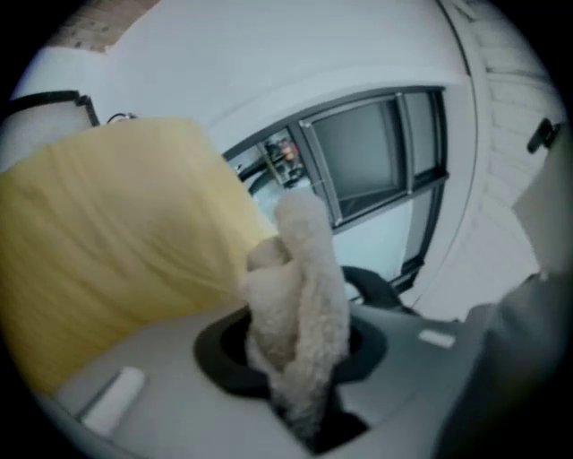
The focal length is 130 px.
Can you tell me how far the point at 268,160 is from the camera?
149.1cm

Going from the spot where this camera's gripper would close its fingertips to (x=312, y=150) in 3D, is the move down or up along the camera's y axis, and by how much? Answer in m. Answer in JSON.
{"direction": "up", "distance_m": 0.552}

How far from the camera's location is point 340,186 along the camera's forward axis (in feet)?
3.819

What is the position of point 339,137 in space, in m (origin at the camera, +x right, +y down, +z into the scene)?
(0.408, -0.733, 0.926)

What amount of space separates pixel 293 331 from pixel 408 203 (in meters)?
1.625

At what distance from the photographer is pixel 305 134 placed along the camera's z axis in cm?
72.2

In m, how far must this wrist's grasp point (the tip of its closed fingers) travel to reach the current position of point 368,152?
1.295

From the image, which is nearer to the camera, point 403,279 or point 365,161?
point 365,161

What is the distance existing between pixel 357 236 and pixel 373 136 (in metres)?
0.912

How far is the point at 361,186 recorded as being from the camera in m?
1.147

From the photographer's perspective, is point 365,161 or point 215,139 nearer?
point 215,139

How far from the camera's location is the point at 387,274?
1669mm

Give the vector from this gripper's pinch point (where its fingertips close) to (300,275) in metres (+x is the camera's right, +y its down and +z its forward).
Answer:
(-0.001, -0.025, -0.031)

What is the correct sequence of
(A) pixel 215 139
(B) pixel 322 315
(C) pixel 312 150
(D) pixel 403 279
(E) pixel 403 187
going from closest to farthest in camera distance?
(B) pixel 322 315, (A) pixel 215 139, (C) pixel 312 150, (E) pixel 403 187, (D) pixel 403 279

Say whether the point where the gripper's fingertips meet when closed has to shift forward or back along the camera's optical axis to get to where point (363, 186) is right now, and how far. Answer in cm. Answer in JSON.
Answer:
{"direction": "forward", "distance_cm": 103.0}

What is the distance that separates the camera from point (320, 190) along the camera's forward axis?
0.937 m

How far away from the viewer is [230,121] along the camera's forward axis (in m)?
0.443

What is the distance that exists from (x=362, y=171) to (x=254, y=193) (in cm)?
148.7

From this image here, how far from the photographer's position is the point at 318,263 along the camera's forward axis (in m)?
0.072

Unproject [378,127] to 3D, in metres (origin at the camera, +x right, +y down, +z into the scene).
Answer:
(0.730, -0.828, 0.830)

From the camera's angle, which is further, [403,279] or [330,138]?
[403,279]

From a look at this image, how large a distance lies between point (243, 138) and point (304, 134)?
0.360 metres

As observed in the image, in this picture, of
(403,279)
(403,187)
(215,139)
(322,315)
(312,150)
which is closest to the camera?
(322,315)

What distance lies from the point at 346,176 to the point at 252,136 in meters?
0.838

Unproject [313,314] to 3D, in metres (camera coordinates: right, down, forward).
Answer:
(0.013, 0.045, 0.064)

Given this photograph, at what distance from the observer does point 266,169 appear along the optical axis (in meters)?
1.757
